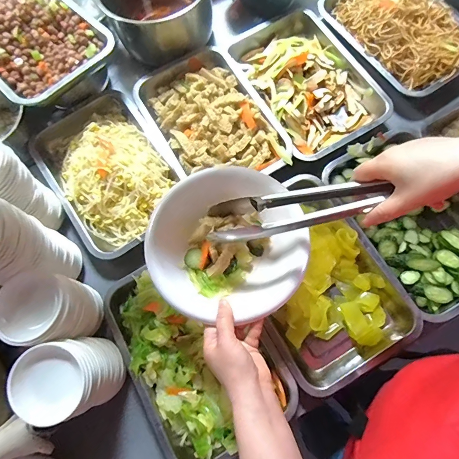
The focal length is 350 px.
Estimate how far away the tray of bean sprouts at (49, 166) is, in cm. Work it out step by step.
Edge pixels: (65, 116), (142, 242)
Real span ~ 26.2 cm
Apparent span = sqrt((142 - 65)**2 + (242 - 116)**2) = 148 px
Depth = focal length * real span / apparent span = 350 * 26.2 / 148 = 62.0 cm
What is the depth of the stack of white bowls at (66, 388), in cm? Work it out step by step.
Edge pixels: (6, 379), (125, 379)
Real span ~ 15.6 cm
Apparent span = 125 - 6 = 119 px
Depth = focal length * real span / apparent span = 350 * 15.6 / 119 = 45.9 cm
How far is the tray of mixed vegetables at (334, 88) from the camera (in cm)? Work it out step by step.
Edge pixels: (270, 22), (347, 144)
Real span ~ 27.6 cm
Apparent span = sqrt((347 - 270)**2 + (144 - 22)**2) = 144 px
Depth = focal length * real span / apparent span = 350 * 27.6 / 144 = 67.1 cm
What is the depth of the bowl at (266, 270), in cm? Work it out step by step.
Edge pixels: (144, 245), (309, 245)
Real span ~ 21.9 cm
Apparent span = 309 - 144 = 165 px
Depth = focal length * real span / apparent span = 350 * 21.9 / 165 = 46.5 cm
